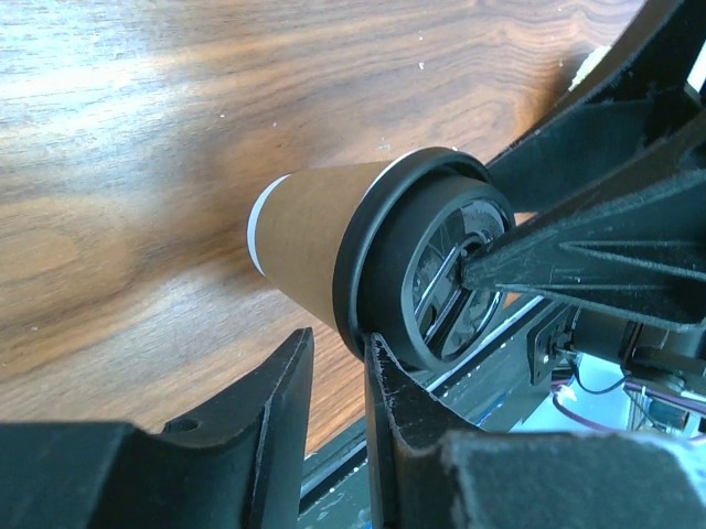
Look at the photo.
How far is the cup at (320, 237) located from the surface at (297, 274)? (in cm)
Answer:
2.3
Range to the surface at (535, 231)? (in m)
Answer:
0.143
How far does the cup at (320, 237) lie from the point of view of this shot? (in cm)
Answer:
15.6
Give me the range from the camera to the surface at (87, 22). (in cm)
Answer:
15.0
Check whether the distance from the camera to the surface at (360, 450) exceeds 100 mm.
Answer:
Yes
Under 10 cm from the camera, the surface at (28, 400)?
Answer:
No
